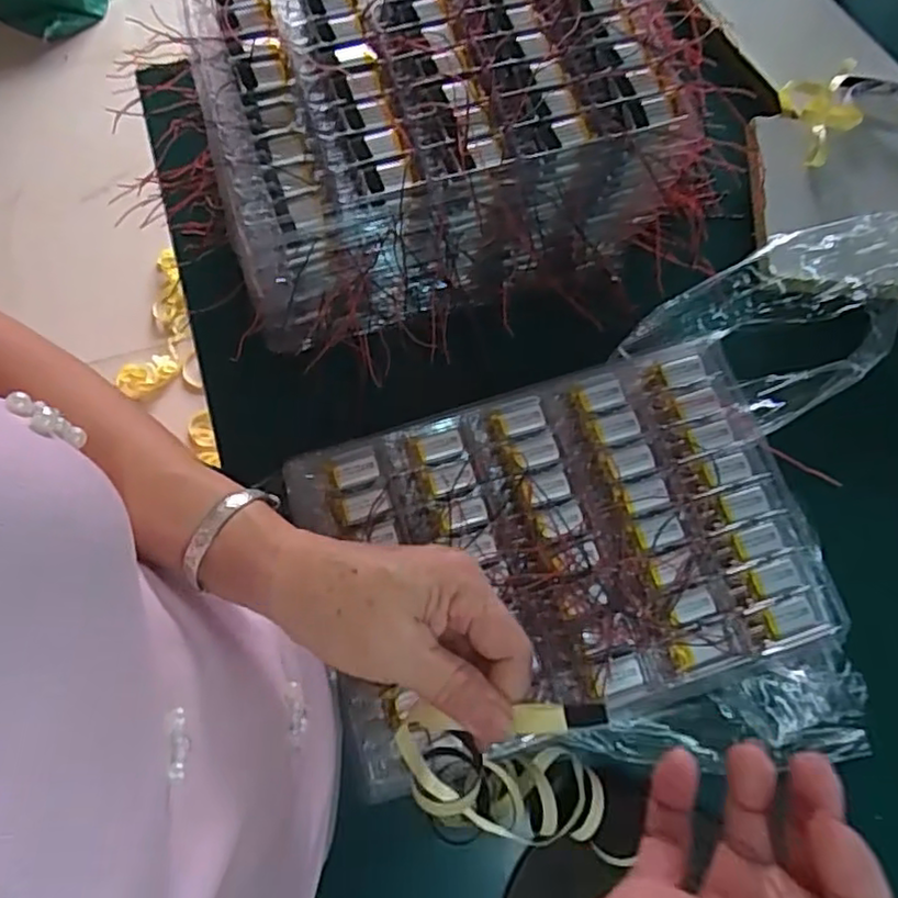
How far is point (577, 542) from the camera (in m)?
0.452
